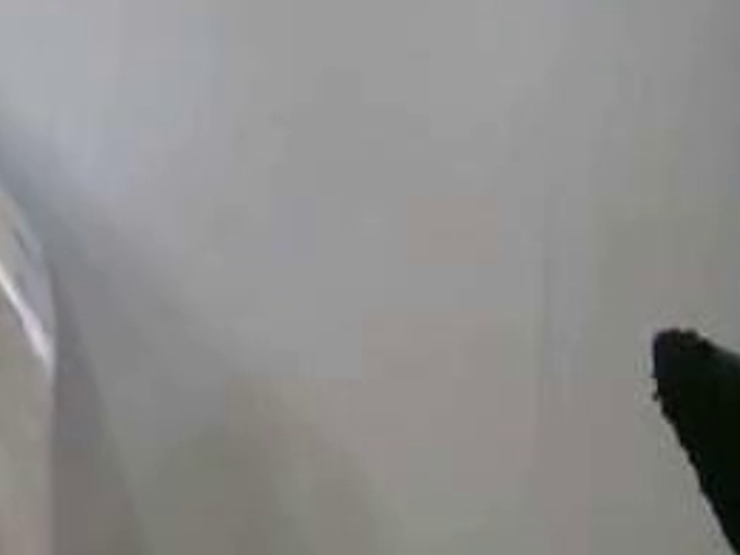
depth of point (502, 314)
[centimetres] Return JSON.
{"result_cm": 55.3}
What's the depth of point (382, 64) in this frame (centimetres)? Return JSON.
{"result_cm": 51.2}
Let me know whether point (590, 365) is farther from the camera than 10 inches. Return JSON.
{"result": true}
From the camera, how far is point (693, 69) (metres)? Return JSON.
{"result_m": 0.557}
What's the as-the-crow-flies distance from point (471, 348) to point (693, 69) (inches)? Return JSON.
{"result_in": 6.5}
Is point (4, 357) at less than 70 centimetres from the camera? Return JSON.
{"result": true}
